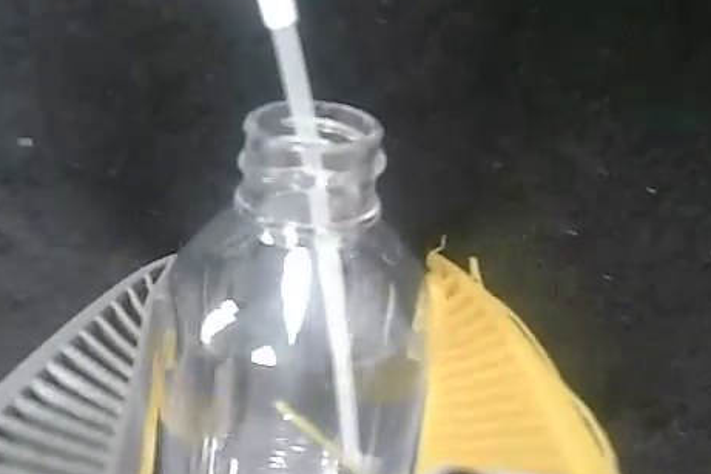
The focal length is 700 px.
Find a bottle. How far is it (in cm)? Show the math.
Location: (264, 343)
Edges: (170, 327), (419, 333)
Span in pixels = sqrt((419 - 170)^2 + (333 - 327)^2) = 249 px
True span: about 4.0 cm
Depth = focal length * true span / span in pixels = 700 * 4.0 / 249 = 11.2 cm
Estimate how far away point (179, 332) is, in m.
0.11
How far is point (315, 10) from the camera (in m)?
0.11
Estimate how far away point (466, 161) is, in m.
0.12
